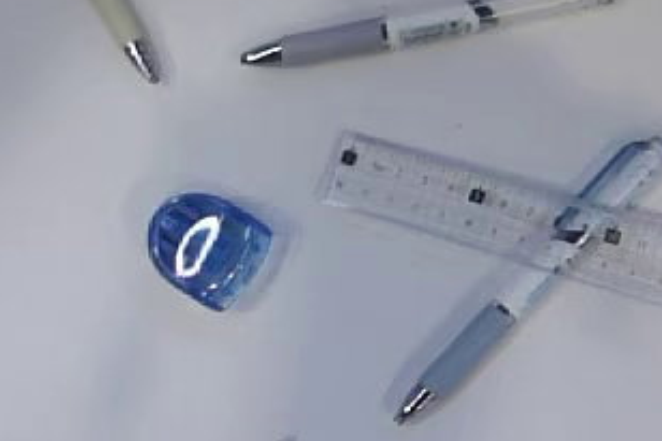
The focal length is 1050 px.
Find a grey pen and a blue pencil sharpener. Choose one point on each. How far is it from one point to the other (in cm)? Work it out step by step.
Grey pen: pixel (637, 168), depth ~ 37.4 cm
Blue pencil sharpener: pixel (207, 244), depth ~ 37.0 cm
Difference in the image plane ~ 15.4 cm
Depth difference = 37.4 - 37.0 = 0.4 cm
Distance = sqrt(difference in the image plane**2 + depth difference**2) = sqrt(15.4**2 + 0.4**2) = 15.4 cm
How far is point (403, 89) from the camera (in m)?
0.391
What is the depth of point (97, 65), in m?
0.400
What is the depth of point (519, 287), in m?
0.371
